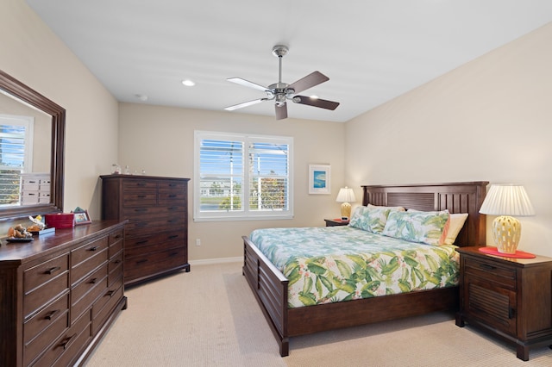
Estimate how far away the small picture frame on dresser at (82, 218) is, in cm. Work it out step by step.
Endpoints: (74, 220), (91, 220)
Actual size ≈ 17.5 cm
Size in pixels = 91 - 74 = 17 px
Focal length ≈ 260 px
Distance = focal length * actual size / size in pixels = 260 * 17.5 / 17 = 267.6 cm
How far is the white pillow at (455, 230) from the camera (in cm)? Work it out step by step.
Endpoints: (458, 213), (452, 244)
Actual size ≈ 37.0 cm
Size in pixels = sqrt((458 - 452)^2 + (244 - 213)^2) = 32 px
Distance = focal length * actual size / size in pixels = 260 * 37.0 / 32 = 300.6 cm
